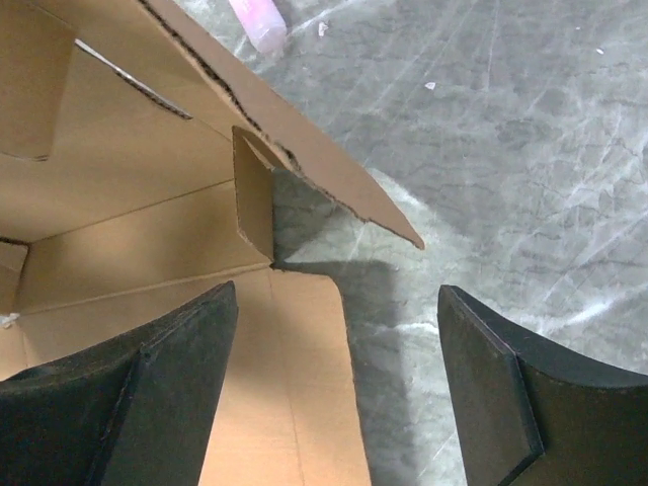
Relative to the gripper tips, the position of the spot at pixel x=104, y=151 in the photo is higher.
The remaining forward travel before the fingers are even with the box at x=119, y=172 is 11.4 cm.
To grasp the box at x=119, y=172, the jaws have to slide left.
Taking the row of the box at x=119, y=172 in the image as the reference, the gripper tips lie below it.
